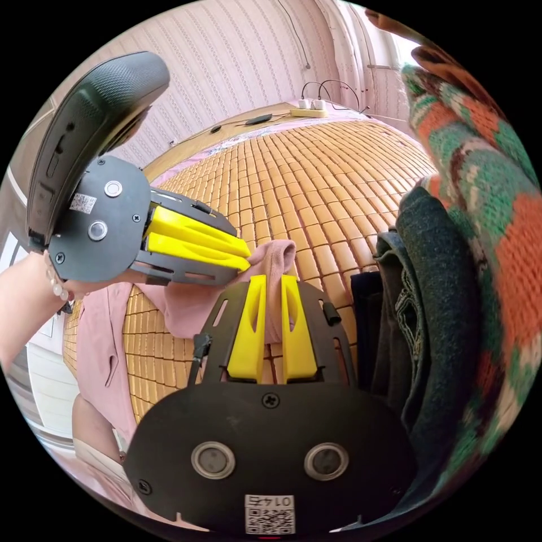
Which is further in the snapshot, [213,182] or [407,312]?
[213,182]

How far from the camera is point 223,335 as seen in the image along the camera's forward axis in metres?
0.073

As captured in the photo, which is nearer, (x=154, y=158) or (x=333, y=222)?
(x=333, y=222)

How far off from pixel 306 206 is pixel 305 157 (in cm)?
17.8

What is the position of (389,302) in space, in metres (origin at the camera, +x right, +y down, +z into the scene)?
(0.078, 0.016, 0.086)

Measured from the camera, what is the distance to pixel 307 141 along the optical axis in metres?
0.331

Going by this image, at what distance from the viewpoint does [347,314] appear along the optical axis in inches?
5.78

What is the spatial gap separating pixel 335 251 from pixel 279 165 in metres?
0.251

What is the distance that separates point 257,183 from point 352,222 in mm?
206

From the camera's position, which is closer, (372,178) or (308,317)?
(308,317)

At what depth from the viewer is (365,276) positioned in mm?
143

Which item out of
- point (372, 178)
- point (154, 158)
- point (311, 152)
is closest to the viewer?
point (372, 178)

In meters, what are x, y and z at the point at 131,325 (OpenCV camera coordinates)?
(-0.291, 0.100, 0.248)

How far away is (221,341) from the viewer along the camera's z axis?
0.230 feet

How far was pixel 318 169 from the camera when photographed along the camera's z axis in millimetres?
257

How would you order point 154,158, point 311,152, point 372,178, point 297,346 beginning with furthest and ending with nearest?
1. point 154,158
2. point 311,152
3. point 372,178
4. point 297,346

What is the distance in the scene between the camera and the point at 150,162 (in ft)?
3.625

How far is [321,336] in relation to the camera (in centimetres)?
7.2

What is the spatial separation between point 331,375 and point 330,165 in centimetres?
34.2

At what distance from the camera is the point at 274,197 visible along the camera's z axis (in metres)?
0.251

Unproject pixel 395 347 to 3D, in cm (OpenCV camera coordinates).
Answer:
(7.3, 4.1, 7.0)

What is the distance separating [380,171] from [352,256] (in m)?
0.215

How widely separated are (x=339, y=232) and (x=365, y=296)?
0.092 meters
